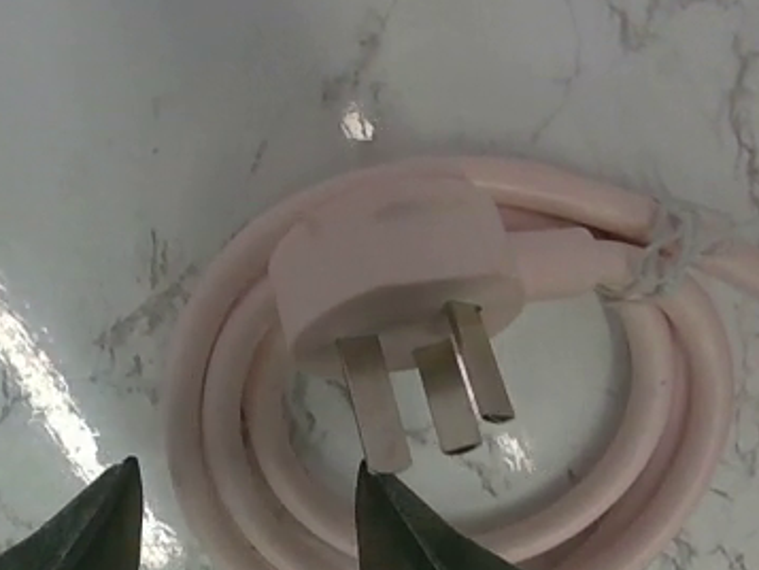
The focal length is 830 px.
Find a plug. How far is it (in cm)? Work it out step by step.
Pixel: (396, 277)
Opposite edges: (367, 188), (446, 451)
Apparent size = sqrt((446 - 367)^2 + (451 - 188)^2) = 275 px
Physical size: about 4.1 cm
Depth = focal length * physical size / apparent size = 830 * 4.1 / 275 = 12.4 cm
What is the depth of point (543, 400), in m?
0.162
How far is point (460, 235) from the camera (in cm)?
11.5
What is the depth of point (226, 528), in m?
0.171
